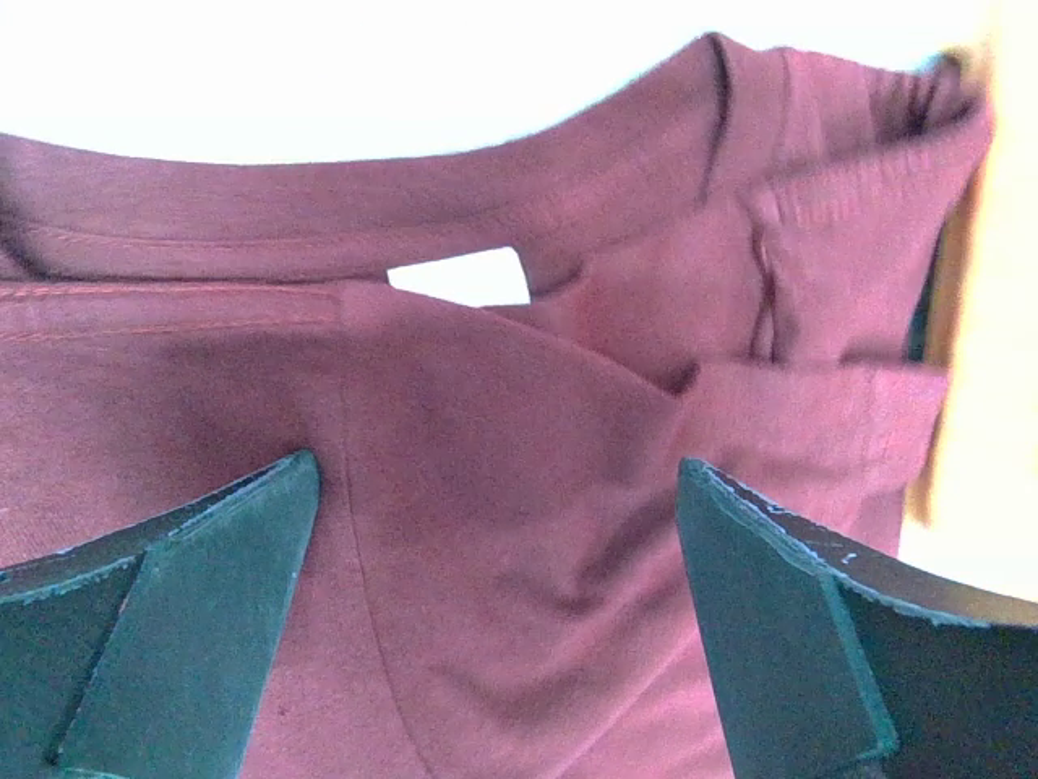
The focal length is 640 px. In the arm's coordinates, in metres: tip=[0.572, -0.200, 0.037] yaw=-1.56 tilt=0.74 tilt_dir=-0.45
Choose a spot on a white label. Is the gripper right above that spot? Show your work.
White label: pixel (477, 279)
Going straight down, the gripper lands at: (473, 451)
Offset right in the image ≈ 0.001 m
Offset up in the image ≈ 0.043 m
Image right, in the arm's axes = (cos(yaw), sin(yaw)) = (cos(-1.56), sin(-1.56)) = (0.011, -1.000)
Image up, in the arm's axes = (-sin(yaw), cos(yaw)) = (1.000, 0.011)
Move = offset right × image right + offset up × image up = 0.001 × (0.011, -1.000) + 0.043 × (1.000, 0.011) = (0.043, -0.001) m
Goal = tip + move = (0.572, -0.200) + (0.043, -0.001) = (0.615, -0.201) m
Distance to move = √(0.043² + (-0.001)²) = 0.043 m
Lined up (within 0.02 m)? 0.043 ≥ 0.02, so no
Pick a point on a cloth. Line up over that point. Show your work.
Cloth: pixel (722, 231)
Going straight down, the gripper lands at: (473, 451)
Offset right in the image ≈ 0.068 m
Offset up in the image ≈ 0.055 m
Image right, in the arm's axes = (cos(yaw), sin(yaw)) = (cos(-1.56), sin(-1.56)) = (0.011, -1.000)
Image up, in the arm's axes = (-sin(yaw), cos(yaw)) = (1.000, 0.011)
Move = offset right × image right + offset up × image up = 0.068 × (0.011, -1.000) + 0.055 × (1.000, 0.011) = (0.056, -0.067) m
Goal = tip + move = (0.572, -0.200) + (0.056, -0.067) = (0.628, -0.267) m
Distance to move = √(0.056² + (-0.067)²) = 0.087 m
Lined up already (within 0.02 m)? 0.087 ≥ 0.02, so no
